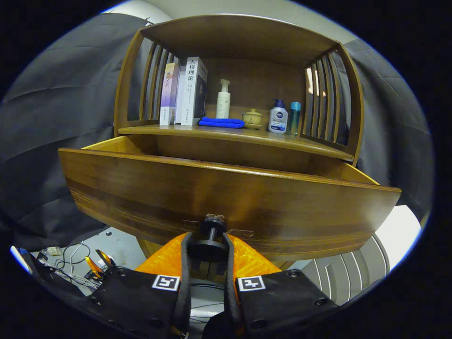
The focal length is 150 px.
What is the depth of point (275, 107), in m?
0.44
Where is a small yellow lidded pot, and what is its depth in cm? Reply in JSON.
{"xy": [252, 117], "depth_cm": 46.4}
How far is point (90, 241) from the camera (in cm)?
71.4
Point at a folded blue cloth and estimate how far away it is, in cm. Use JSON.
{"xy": [221, 123], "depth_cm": 42.8}
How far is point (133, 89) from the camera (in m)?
0.72
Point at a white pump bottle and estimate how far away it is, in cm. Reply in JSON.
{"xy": [223, 100], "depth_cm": 44.8}
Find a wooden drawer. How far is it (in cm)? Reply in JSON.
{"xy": [226, 197], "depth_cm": 13.7}
